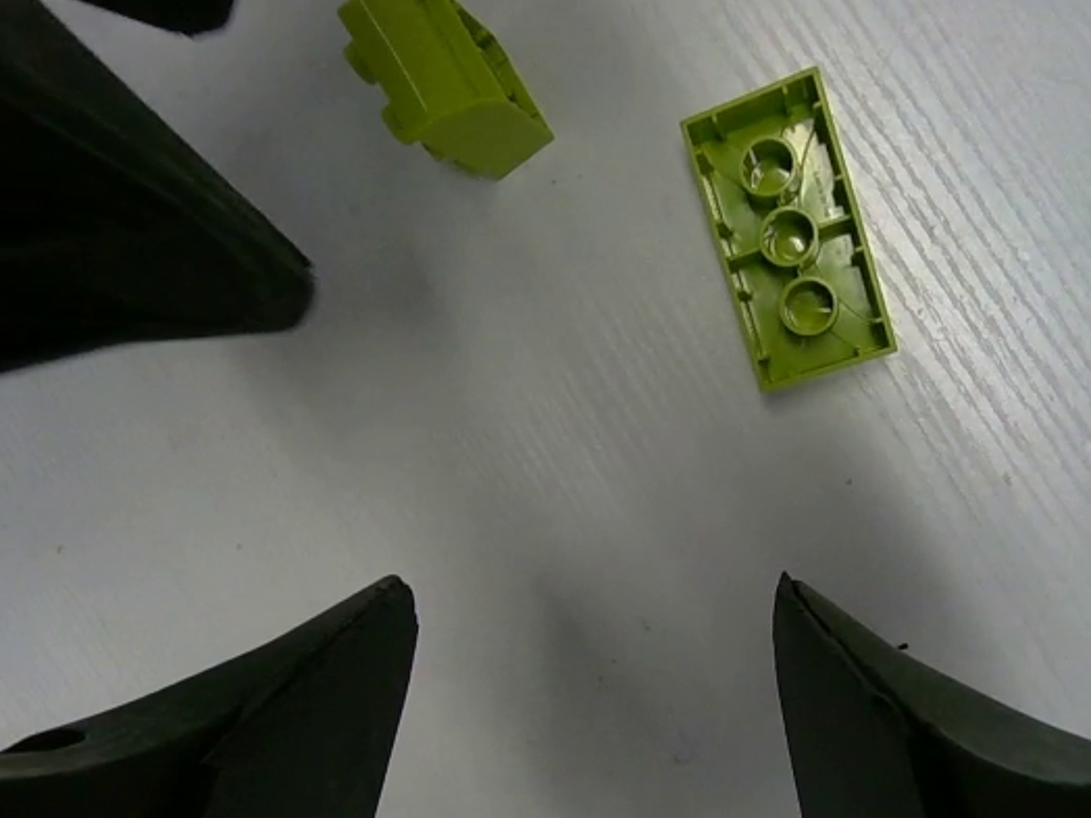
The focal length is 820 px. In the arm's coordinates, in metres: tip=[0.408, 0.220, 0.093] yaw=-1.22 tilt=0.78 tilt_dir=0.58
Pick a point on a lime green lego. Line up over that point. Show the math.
Lime green lego: at (767, 161)
Where the gripper would land: (666, 530)
Error right in the image ≈ 0.027 m
Error up in the image ≈ 0.090 m
Image right, in the arm's axes = (cos(yaw), sin(yaw)) = (cos(-1.22), sin(-1.22)) = (0.344, -0.939)
Image up, in the arm's axes = (-sin(yaw), cos(yaw)) = (0.939, 0.344)
Move = error right · image right + error up · image up = 0.027 · (0.344, -0.939) + 0.090 · (0.939, 0.344) = (0.094, 0.006) m
Goal = tip + move = (0.408, 0.220) + (0.094, 0.006) = (0.502, 0.226) m
Distance to move = √(0.094² + 0.006²) = 0.094 m
Lined up already (within 0.02 m)? 0.094 ≥ 0.02, so no
